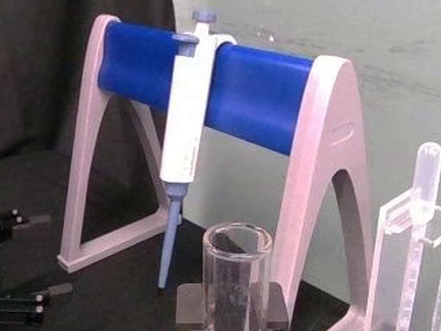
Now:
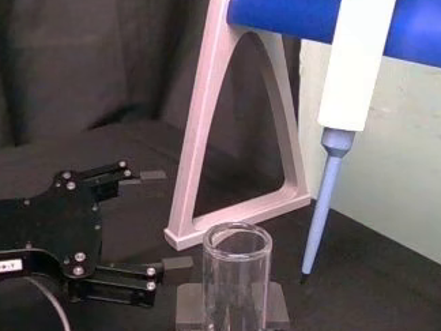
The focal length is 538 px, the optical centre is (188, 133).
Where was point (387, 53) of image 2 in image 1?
[207, 125]
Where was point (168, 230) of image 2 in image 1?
[60, 257]
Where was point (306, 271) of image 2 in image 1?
[162, 286]
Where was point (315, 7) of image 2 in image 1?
[159, 85]
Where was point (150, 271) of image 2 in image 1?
[38, 298]
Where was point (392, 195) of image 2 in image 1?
[261, 203]
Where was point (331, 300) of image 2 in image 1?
hidden
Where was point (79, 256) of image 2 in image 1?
out of view
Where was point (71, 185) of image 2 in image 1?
out of view
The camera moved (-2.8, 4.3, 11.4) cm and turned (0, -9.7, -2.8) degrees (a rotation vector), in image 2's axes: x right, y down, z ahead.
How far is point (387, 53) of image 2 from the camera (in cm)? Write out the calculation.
Match in image 1: (207, 125)
Lens distortion: small
With the camera's turn undone = (207, 125) rotated by (0, 9.7, 2.8) degrees = (300, 128)
Disparity in x = 300 - 387 = -87 px
Pixels from centre = 300 - 188 = 112 px
Depth = (focal length * move right - pixels from centre * move ahead) / disparity = (538 * (-2.8) - 112 * 11.4) / (-87) = (-1506.4 - 1276.8) / (-87) = -2783.2 / (-87) = 32.0 cm
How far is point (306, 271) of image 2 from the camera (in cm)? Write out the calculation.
Match in image 1: (162, 286)
Lens distortion: small
With the camera's turn undone = (162, 286) rotated by (0, 9.7, 2.8) degrees = (246, 288)
Disparity in x = 246 - 306 = -60 px
Pixels from centre = 246 - 188 = 58 px
Depth = (focal length * move right - pixels from centre * move ahead) / disparity = (538 * (-2.8) - 58 * 11.4) / (-60) = (-1506.4 - 661.2) / (-60) = -2167.6 / (-60) = 36.1 cm
